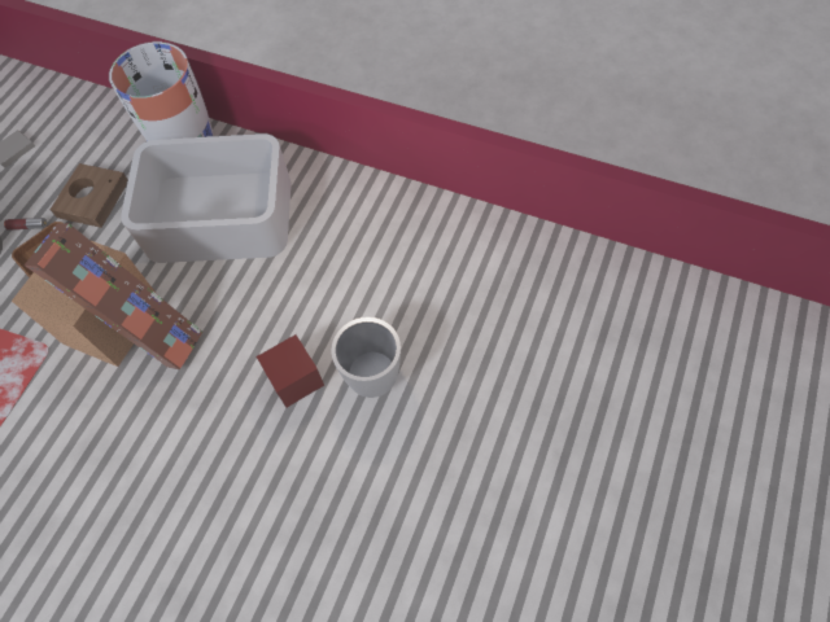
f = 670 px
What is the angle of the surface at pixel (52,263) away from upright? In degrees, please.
roughly 27 degrees
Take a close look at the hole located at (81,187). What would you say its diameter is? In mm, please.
roughly 34 mm
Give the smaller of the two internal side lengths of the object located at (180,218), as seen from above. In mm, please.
roughly 121 mm
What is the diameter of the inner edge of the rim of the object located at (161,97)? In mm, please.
roughly 91 mm
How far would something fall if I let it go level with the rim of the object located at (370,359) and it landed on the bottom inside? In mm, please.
roughly 66 mm
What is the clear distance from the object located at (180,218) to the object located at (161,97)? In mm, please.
roughly 6 mm
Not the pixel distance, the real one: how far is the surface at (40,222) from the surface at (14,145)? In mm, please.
roughly 155 mm
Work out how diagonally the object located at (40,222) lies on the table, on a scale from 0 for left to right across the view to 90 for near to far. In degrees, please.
roughly 2 degrees
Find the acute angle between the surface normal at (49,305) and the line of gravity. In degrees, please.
roughly 0 degrees
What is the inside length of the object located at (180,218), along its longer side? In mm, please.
roughly 167 mm
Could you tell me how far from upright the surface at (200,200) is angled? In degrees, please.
roughly 90 degrees
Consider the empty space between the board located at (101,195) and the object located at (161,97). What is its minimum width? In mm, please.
roughly 50 mm
